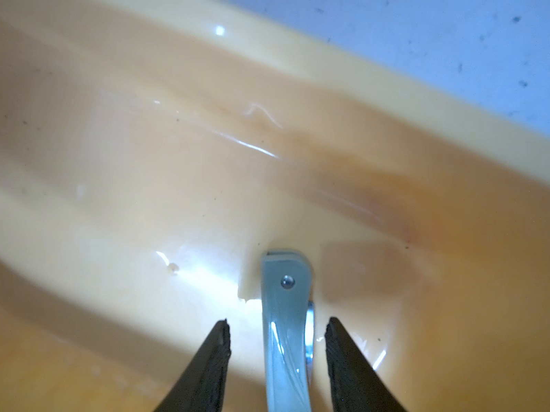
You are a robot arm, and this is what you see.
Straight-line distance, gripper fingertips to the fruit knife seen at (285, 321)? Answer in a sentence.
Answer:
Distance from the claw tips to the fruit knife seen at (285, 321) is estimated at 6 mm.
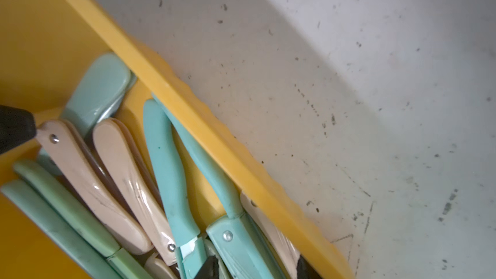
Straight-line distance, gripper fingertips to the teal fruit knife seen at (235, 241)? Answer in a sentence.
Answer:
Distance from the claw tips to the teal fruit knife seen at (235, 241) is estimated at 31 mm.
